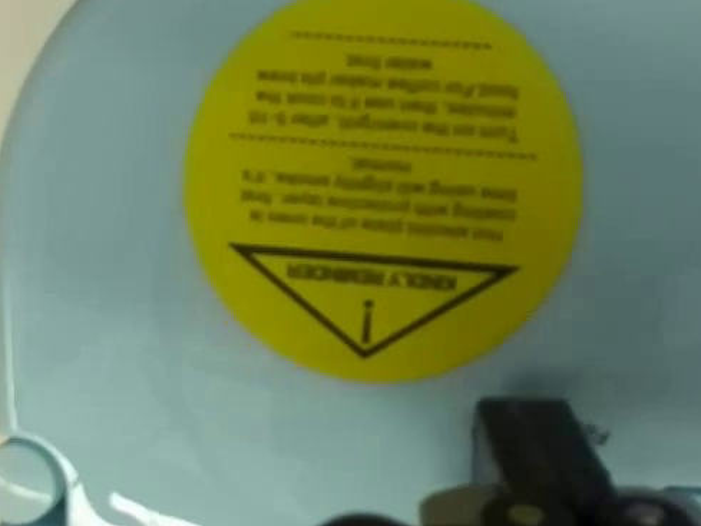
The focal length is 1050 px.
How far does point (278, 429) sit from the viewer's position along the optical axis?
18.0cm

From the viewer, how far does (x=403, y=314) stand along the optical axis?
176mm

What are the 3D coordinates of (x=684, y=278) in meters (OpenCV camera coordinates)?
(0.054, 0.003, 0.173)

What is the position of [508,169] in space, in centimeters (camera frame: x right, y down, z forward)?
(2.5, -1.5, 17.2)

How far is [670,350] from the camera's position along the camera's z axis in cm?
17.5

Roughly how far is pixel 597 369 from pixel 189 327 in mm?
69

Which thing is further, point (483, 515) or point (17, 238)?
point (17, 238)

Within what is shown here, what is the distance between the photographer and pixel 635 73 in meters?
0.170

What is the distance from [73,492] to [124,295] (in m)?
0.037

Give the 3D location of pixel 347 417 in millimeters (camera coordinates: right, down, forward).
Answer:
(-1, 27, 179)

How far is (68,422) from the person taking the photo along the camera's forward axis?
18.4 cm

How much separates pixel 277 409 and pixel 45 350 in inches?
1.66

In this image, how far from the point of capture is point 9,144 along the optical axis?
0.595 feet

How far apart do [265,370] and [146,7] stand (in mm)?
63

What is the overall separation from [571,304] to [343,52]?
0.056m

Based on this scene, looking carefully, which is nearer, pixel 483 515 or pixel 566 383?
pixel 483 515

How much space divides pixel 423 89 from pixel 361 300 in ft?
0.117

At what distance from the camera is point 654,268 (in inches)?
6.82

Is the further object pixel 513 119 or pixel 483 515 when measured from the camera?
pixel 513 119

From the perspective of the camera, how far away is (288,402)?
180 millimetres

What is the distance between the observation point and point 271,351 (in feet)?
0.587
